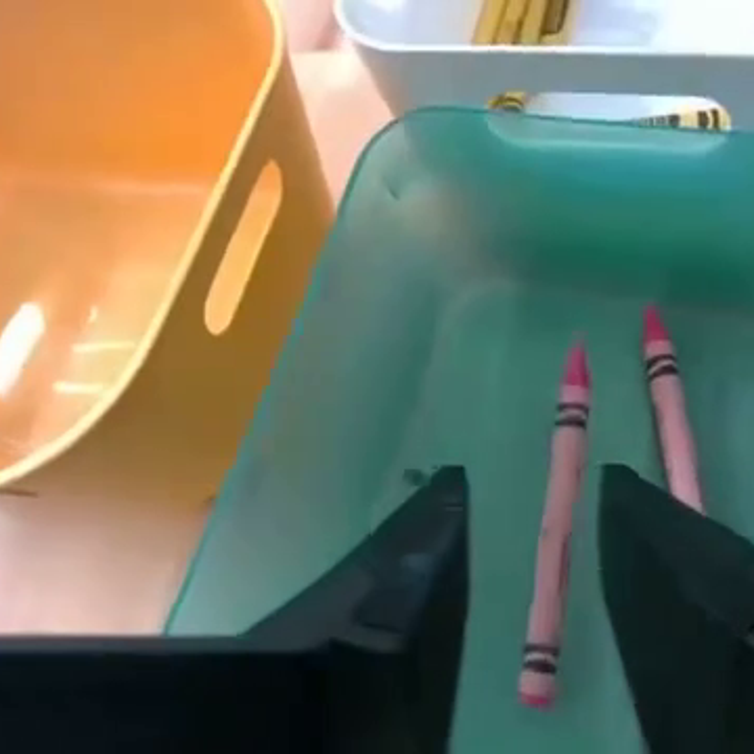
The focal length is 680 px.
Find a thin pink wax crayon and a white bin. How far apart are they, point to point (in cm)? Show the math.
Thin pink wax crayon: at (577, 388), depth ≈ 19.8 cm
White bin: at (692, 61), depth ≈ 14.0 cm
Difference across the image ≈ 7.0 cm
Depth difference = 19.8 − 14.0 = 5.8 cm
Total distance = √(difference across the image² + depth difference²) = √(7.0² + 5.8²) = 9.1 cm
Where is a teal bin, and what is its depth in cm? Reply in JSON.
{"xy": [528, 223], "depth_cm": 19.0}
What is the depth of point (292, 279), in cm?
19.2
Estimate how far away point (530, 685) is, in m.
0.169
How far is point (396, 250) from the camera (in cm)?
18.6
